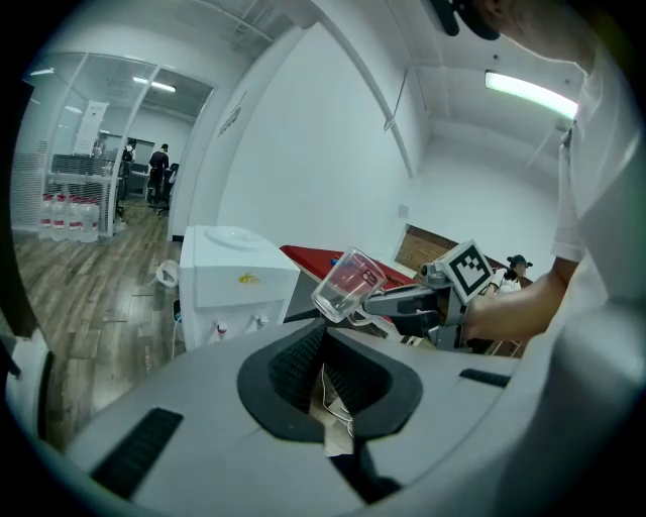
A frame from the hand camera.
Along the viewing direction, how far away is the point at (270,165)? Roughly is fine.
64 cm
I want to know how far the red worktop at (309,256) is from the camera. Roughly is fine.
89 cm
Which is the more distant of the point at (364,204) and the cup at (347,283)?
the point at (364,204)
What's the depth to the point at (317,152)? Roughly is fine.
79 cm
Camera distance of the point at (355,203)? Roughly is fine.
128 cm
If I'm looking through this camera, how far away is the point at (409,289)? Roughly is fine.
24 cm
How far is the point at (309,133) from me, looking through this camera? Roughly is fine.
69 cm
